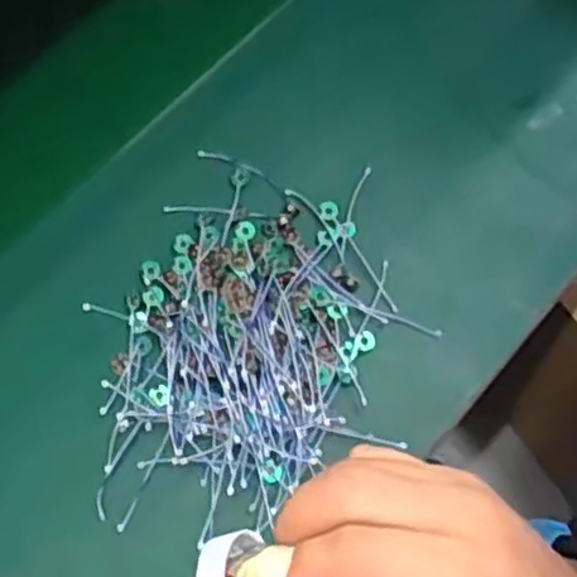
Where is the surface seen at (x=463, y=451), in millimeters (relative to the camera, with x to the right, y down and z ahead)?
(298, 276, 1399)

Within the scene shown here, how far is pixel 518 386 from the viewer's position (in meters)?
1.399

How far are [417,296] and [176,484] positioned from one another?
266 mm

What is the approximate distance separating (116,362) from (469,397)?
11.80 inches

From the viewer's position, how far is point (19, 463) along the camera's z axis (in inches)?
25.94

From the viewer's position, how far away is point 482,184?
788 millimetres

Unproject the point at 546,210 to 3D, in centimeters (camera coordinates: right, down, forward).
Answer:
(24.2, -7.5, 76.5)

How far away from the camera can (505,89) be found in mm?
814

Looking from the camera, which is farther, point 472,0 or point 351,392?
point 472,0

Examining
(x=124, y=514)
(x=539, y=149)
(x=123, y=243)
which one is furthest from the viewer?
(x=539, y=149)

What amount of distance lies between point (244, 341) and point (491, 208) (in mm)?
284

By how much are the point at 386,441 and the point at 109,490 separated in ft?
0.754

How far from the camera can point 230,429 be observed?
25.39 inches

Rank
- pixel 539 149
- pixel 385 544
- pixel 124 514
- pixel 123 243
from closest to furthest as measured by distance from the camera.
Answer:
pixel 385 544
pixel 124 514
pixel 123 243
pixel 539 149

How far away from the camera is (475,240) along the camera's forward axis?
0.762 meters

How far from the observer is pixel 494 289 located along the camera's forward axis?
0.734 metres

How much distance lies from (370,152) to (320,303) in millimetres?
185

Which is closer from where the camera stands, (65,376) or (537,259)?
(65,376)

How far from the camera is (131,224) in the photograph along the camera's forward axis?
0.730 m

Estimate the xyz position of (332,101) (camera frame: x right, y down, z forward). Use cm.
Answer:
(4.4, -19.0, 80.7)

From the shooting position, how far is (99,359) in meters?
0.678

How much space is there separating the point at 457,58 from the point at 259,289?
13.25 inches

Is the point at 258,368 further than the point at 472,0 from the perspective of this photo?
No
